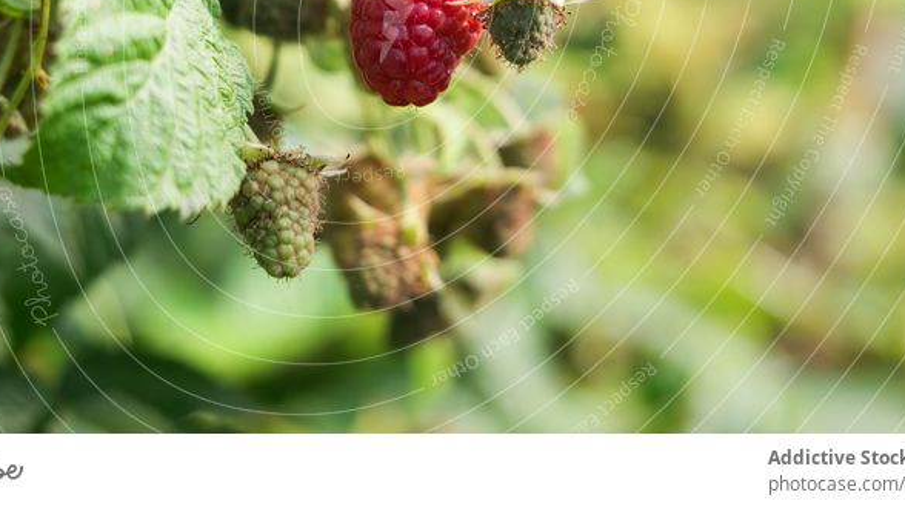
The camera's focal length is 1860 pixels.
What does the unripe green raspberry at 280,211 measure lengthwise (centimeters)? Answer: Roughly 1.7 cm at its longest.
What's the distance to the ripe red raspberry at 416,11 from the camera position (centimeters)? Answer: Roughly 26.2 cm from the viewpoint.
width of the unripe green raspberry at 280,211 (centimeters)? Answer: Looks like 1.2 cm.
